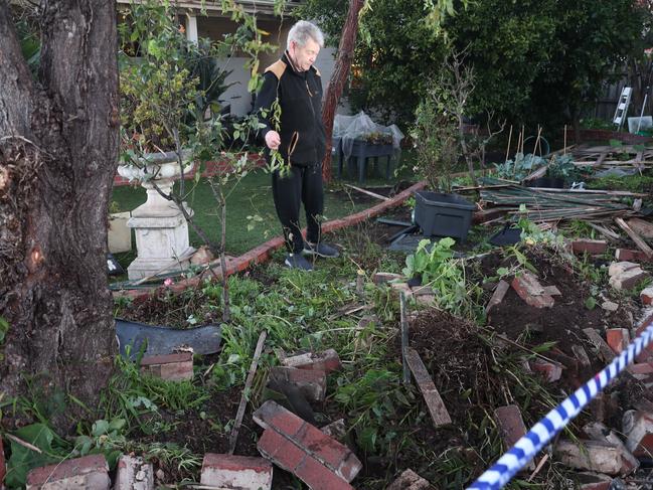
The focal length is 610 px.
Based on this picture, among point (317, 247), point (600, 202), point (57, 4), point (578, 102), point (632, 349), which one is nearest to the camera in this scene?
point (57, 4)

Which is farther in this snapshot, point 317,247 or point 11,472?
point 317,247

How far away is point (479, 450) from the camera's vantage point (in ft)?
8.36

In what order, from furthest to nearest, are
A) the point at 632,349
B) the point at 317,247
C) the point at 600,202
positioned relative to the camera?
the point at 600,202
the point at 317,247
the point at 632,349

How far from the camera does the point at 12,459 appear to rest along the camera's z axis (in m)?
2.29

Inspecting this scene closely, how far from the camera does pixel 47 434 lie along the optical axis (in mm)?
2361

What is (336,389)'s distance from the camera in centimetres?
294

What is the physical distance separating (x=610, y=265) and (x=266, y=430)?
11.3 feet

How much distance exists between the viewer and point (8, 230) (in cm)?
222

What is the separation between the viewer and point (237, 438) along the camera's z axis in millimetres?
2582

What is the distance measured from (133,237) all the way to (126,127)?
157 centimetres

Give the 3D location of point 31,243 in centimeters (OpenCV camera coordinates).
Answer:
(-110, 0, 229)

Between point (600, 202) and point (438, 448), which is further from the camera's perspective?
point (600, 202)

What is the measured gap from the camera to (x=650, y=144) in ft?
37.8

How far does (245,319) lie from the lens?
3586mm

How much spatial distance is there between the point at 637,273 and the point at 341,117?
21.8 feet

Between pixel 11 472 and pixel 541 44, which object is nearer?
pixel 11 472

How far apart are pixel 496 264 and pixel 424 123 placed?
308 centimetres

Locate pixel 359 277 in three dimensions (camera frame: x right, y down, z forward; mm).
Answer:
(240, 232, 4430)

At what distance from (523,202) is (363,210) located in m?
1.86

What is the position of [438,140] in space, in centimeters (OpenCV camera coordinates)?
(126, -118, 693)

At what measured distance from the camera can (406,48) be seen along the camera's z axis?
1001 cm

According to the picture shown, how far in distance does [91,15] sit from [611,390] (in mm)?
2941
